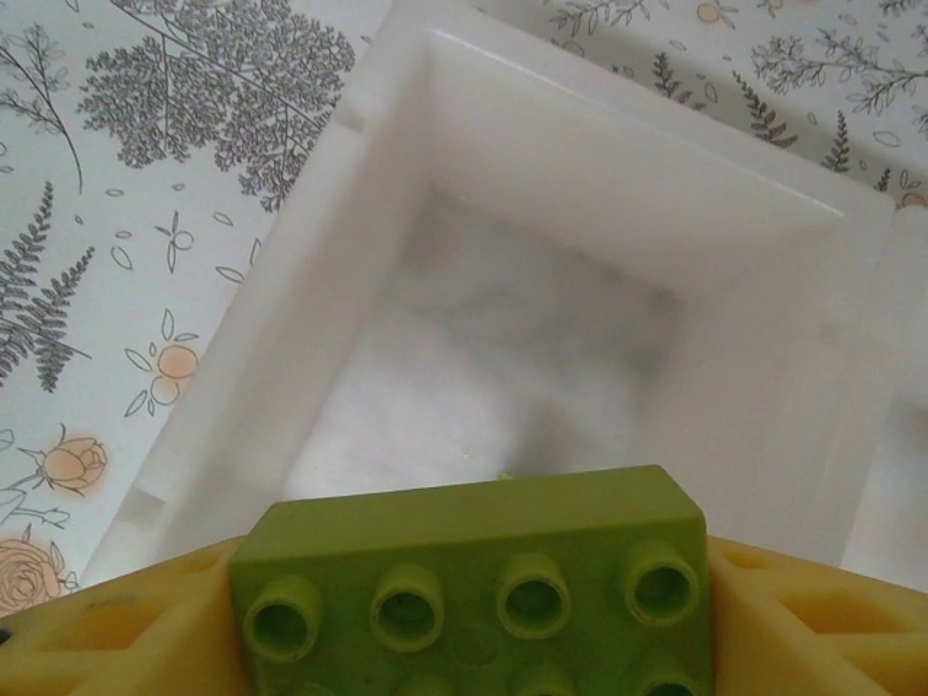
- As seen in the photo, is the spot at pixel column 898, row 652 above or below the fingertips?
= below
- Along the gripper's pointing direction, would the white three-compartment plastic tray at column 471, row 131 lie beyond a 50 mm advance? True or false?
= true
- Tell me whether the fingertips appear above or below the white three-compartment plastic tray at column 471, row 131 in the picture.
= below
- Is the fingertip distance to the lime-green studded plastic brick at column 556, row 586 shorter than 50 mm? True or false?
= true
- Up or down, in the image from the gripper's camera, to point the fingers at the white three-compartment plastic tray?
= up
